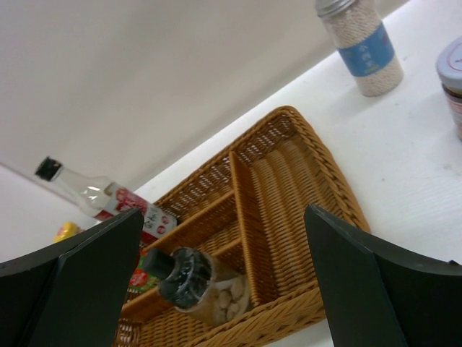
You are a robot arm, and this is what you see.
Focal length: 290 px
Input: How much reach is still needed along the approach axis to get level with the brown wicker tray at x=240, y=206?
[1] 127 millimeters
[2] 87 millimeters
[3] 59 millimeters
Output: [1] 127 millimeters
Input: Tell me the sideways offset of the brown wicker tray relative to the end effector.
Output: 16 millimeters to the right.
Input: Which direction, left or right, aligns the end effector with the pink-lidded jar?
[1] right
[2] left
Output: [1] right
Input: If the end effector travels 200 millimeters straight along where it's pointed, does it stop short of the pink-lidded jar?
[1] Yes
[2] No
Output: [2] No
